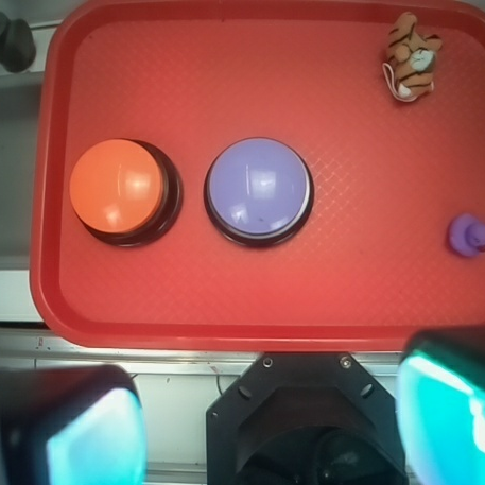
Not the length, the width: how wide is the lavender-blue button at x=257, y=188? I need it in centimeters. 8.0 cm
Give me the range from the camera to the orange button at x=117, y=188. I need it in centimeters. 25.1 cm
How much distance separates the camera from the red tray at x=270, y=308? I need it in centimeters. 28.5 cm
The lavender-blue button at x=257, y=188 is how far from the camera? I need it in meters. 0.259 m
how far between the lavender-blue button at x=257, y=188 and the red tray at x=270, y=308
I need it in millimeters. 96 mm
